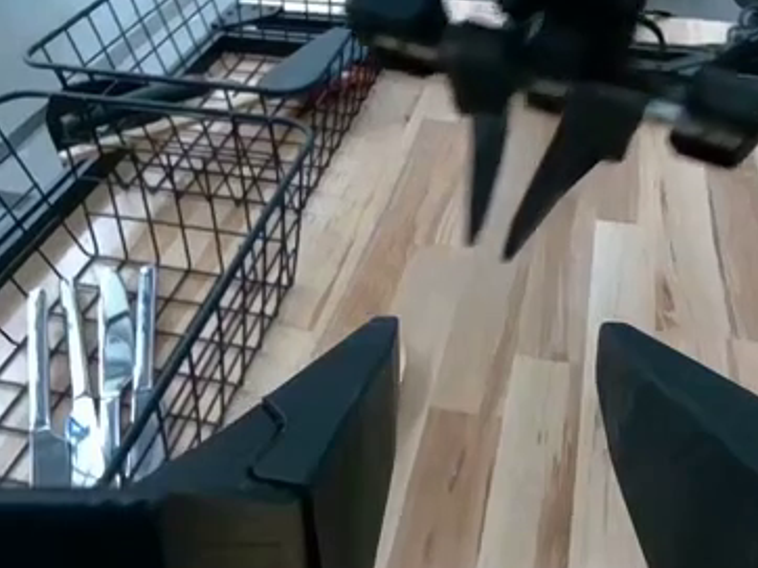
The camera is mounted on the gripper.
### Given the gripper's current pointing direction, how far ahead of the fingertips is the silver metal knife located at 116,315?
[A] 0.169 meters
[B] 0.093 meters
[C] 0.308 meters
[C] 0.308 meters

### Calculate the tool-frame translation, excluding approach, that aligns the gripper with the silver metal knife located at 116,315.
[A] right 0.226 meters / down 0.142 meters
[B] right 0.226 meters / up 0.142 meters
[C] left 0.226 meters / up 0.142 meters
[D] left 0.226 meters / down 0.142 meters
[D] left 0.226 meters / down 0.142 meters

